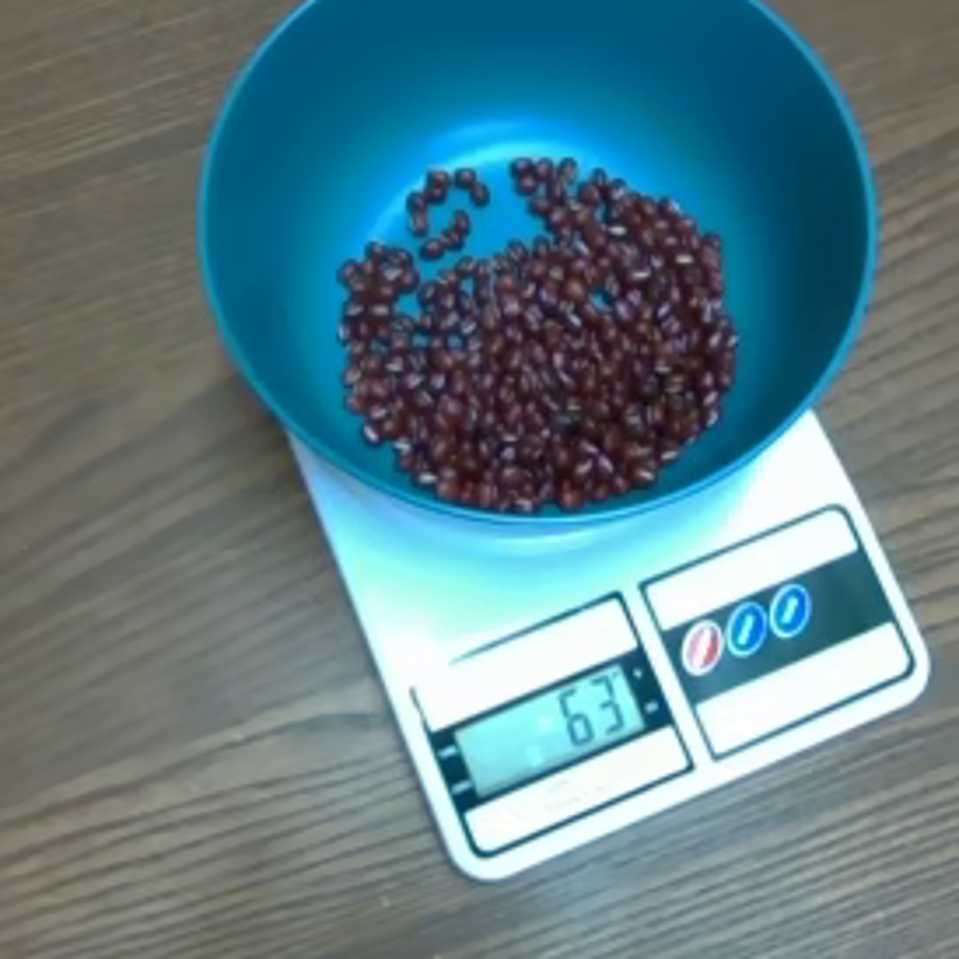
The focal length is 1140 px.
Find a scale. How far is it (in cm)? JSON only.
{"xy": [621, 659], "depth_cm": 33.2}
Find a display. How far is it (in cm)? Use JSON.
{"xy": [572, 719], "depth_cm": 32.9}
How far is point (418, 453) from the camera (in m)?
0.320
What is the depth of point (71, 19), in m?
0.421
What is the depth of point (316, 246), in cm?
33.4
